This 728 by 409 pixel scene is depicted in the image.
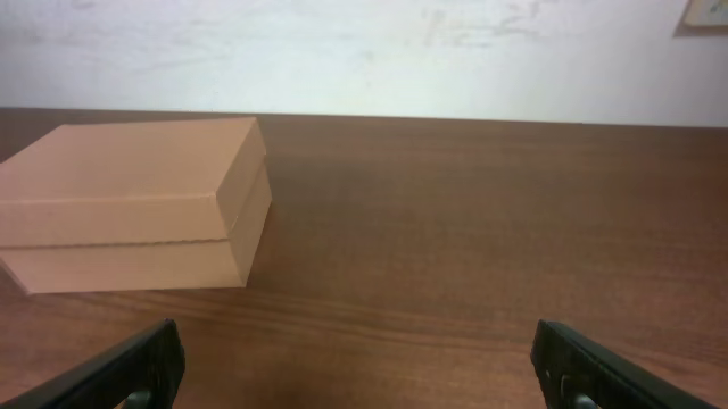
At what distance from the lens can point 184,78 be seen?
24.77 inches

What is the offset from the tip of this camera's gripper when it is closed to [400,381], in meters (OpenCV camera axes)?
(0.028, 0.086, 0.156)

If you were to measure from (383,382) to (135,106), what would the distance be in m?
0.67

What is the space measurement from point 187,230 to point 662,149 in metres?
0.60

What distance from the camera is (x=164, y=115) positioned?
0.66 meters

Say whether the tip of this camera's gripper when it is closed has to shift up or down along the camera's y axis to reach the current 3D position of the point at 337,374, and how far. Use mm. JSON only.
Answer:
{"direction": "down", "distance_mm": 84}

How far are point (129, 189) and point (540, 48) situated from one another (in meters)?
0.54

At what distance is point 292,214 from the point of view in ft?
1.33

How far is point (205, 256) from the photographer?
299 mm

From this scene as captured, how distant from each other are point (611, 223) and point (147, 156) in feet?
1.47

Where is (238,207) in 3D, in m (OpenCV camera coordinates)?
(-0.101, 0.003, 0.304)

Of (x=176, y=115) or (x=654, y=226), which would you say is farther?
(x=176, y=115)

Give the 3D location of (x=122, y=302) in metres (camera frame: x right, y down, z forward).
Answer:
(-0.204, 0.085, 0.313)

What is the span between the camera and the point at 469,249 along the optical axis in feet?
1.16

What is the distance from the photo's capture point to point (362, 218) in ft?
1.30

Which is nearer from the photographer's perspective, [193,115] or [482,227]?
[482,227]

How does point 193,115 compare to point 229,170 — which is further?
point 193,115

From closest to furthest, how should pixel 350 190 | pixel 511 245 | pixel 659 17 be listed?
pixel 511 245 → pixel 350 190 → pixel 659 17

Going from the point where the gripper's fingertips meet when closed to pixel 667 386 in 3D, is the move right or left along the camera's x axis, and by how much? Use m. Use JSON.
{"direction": "right", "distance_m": 0.052}

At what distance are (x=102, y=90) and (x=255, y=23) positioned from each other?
1.088 ft

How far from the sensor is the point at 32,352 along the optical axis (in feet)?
0.90

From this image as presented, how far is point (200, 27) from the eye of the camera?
576 millimetres

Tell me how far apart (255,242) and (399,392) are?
194mm

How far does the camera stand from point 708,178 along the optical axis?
1.446ft

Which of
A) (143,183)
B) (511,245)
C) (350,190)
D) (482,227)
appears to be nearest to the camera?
(143,183)

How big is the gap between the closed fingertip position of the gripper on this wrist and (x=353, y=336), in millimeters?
196

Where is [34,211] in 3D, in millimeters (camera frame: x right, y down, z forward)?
(-235, 6, 264)
